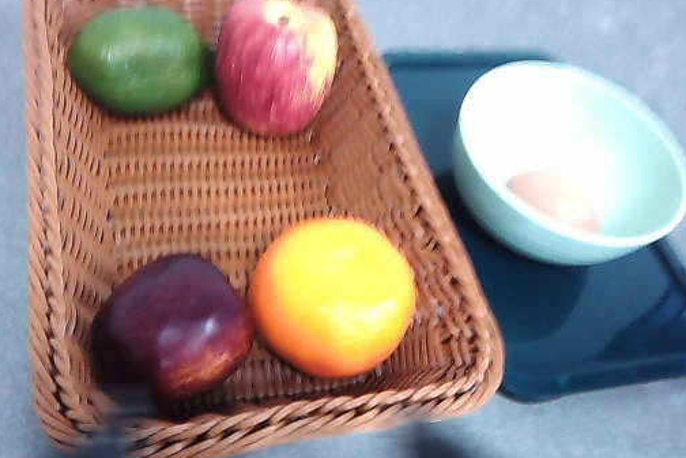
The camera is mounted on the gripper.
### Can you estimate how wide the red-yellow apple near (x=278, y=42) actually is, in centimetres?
Maybe 6.7 centimetres.

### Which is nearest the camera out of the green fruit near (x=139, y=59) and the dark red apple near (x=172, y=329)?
That's the dark red apple.

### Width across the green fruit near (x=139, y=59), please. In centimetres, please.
It measures about 5.6 centimetres.

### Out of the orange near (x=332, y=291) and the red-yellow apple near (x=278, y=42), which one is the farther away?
It would be the red-yellow apple.

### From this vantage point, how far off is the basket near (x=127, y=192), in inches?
13.7 inches, roughly.

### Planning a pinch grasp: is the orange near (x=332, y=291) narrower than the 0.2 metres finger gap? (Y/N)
Y

